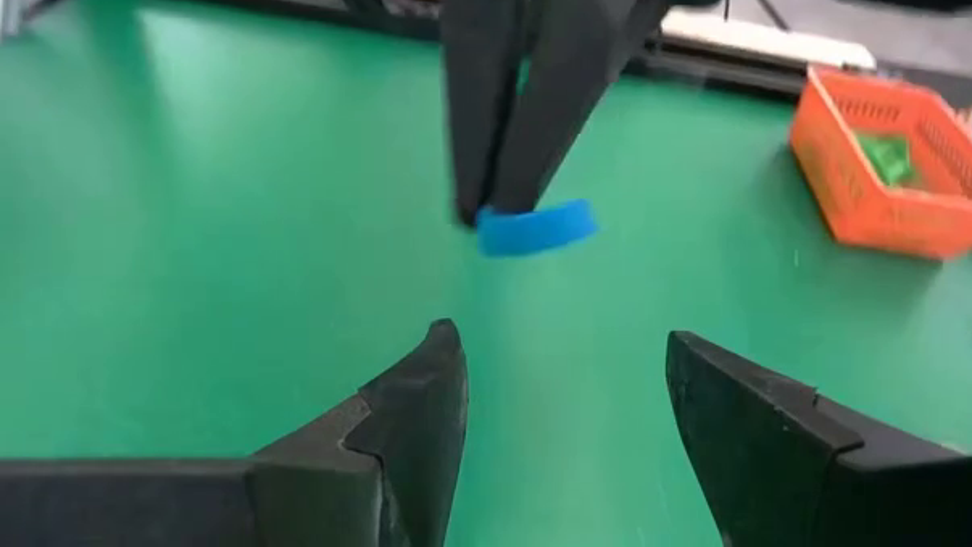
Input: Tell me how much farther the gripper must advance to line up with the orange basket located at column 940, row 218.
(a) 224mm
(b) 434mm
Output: (a) 224mm
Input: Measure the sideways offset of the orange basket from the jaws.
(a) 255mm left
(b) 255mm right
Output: (b) 255mm right
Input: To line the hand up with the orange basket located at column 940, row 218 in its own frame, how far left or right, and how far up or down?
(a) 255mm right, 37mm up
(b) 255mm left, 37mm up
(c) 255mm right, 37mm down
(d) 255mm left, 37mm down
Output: (c) 255mm right, 37mm down
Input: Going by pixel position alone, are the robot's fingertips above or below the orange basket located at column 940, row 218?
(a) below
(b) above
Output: (a) below
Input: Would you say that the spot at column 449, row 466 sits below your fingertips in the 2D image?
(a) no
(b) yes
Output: (b) yes
